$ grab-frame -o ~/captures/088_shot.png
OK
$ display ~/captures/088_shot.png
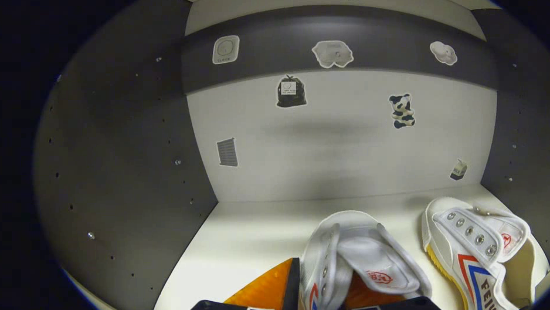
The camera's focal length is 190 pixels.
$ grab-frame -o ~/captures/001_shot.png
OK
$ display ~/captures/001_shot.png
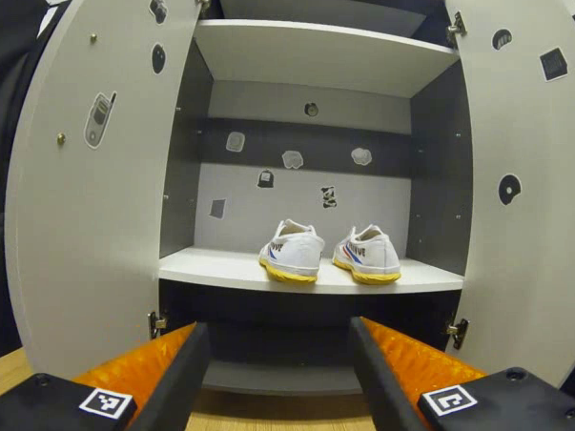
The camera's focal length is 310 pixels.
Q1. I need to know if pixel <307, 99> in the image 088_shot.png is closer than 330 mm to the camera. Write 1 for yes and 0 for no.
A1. 1

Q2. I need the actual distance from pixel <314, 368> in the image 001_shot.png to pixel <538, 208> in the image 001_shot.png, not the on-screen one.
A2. 495 mm

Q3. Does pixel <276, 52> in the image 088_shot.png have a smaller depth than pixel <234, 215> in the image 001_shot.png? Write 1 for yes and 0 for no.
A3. 1

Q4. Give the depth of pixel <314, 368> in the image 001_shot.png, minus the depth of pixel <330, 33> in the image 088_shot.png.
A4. 343 mm

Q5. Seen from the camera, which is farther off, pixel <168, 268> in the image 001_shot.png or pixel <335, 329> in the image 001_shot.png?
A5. pixel <335, 329> in the image 001_shot.png

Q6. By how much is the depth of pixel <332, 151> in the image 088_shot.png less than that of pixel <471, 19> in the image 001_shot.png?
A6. 84 mm

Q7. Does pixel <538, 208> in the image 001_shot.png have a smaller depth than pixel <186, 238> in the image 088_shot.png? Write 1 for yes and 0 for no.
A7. 0

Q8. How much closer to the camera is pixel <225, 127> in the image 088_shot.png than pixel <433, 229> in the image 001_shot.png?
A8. 308 mm

